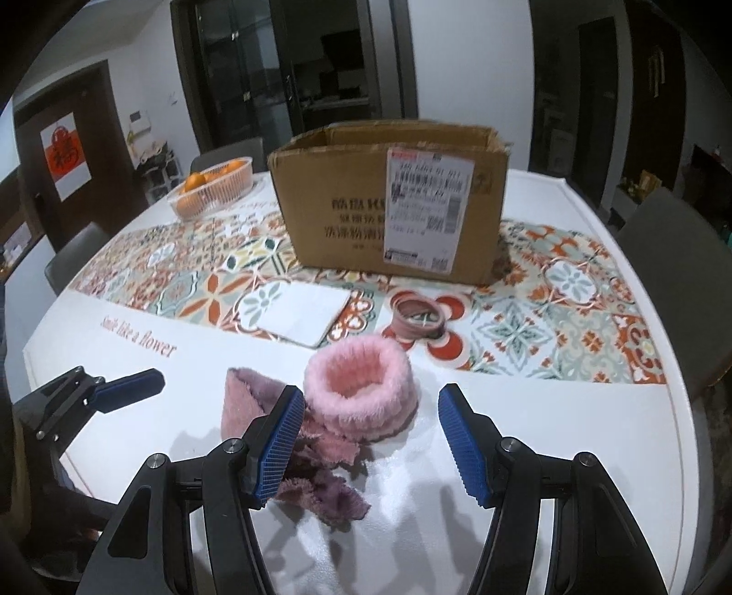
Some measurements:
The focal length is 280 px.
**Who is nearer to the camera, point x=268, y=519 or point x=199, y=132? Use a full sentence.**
Comparing how far point x=268, y=519 and point x=199, y=132 are from the camera, the nearer is point x=268, y=519.

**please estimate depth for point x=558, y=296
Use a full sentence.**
The picture puts point x=558, y=296 at a depth of 0.270 m.

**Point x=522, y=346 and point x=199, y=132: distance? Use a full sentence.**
The distance from point x=522, y=346 to point x=199, y=132 is 2.280 m.

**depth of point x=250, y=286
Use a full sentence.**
The depth of point x=250, y=286 is 0.339 m.

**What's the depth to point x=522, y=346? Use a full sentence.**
The camera sees point x=522, y=346 at a depth of 0.233 m.

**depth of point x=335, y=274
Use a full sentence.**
The camera sees point x=335, y=274 at a depth of 0.331 m.

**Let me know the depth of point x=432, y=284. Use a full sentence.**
From where the picture was taken, point x=432, y=284 is about 0.302 m away.

